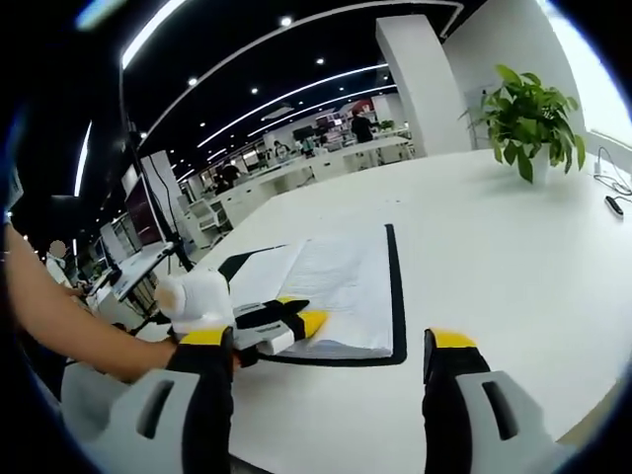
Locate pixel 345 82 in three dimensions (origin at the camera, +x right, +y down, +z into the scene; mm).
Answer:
(614, -4751, 4840)

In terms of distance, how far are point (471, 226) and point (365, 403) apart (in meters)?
0.352

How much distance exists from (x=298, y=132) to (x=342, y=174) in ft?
12.732

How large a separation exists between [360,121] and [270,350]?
469.3 cm

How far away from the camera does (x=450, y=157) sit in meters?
0.826

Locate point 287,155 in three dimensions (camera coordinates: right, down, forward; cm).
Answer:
(-104.7, -249.6, 556.2)

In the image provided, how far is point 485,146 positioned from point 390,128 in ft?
9.364

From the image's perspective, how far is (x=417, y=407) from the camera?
13.1 centimetres

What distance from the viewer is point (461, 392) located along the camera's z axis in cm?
6.3

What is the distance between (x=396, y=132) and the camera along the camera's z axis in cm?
425.3

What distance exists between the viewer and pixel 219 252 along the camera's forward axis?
0.688m

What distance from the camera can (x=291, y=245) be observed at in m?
0.502

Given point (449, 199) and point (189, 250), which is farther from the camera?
point (189, 250)

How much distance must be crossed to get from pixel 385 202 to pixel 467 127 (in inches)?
104.59

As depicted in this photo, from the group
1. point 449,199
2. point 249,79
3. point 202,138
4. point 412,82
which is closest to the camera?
point 449,199

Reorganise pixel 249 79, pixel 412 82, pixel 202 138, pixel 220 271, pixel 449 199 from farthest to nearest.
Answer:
pixel 202 138 → pixel 249 79 → pixel 412 82 → pixel 220 271 → pixel 449 199

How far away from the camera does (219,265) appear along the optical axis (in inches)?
22.82

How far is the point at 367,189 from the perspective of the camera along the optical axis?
739 mm

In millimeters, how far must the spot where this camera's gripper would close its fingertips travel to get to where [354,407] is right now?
104

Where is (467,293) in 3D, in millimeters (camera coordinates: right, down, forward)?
(184, 66, 217)

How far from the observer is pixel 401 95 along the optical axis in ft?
7.511

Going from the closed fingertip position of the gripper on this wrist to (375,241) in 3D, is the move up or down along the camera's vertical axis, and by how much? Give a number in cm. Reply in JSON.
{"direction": "up", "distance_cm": 6.4}

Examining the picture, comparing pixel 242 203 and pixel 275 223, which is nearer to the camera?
pixel 275 223

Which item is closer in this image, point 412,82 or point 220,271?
point 220,271

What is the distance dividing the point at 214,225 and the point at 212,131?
332.8cm

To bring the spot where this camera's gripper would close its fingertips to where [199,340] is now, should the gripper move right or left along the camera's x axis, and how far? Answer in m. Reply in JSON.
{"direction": "left", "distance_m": 0.089}

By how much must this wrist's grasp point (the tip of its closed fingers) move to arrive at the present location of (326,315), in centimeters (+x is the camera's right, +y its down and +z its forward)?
(-0.1, 3.3, 13.5)
